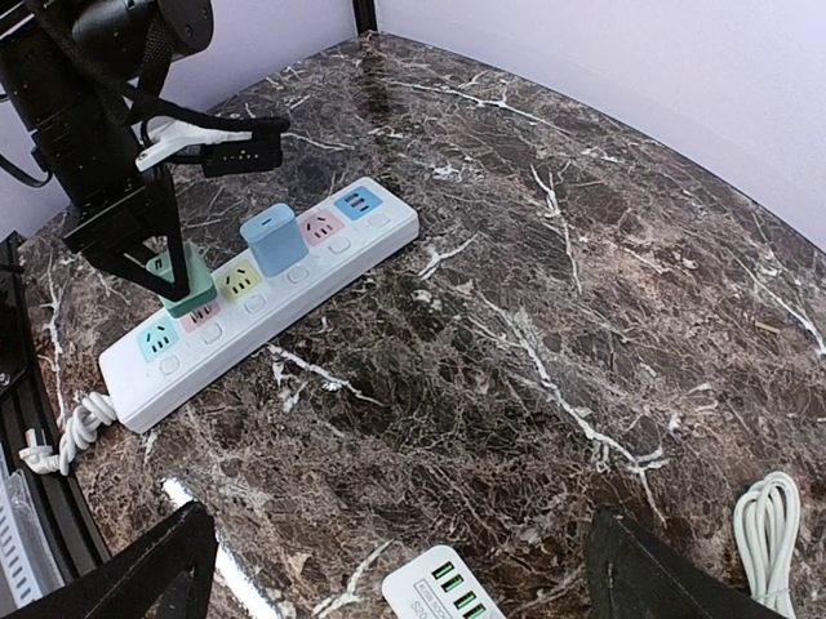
Not the length, the width: how wide is the light-blue plug @ <274, 237> in inches?
1.6 inches wide.
i need the depth for the long power strip @ <171, 357>
Report lengths in inches.
Its depth is about 12.3 inches.
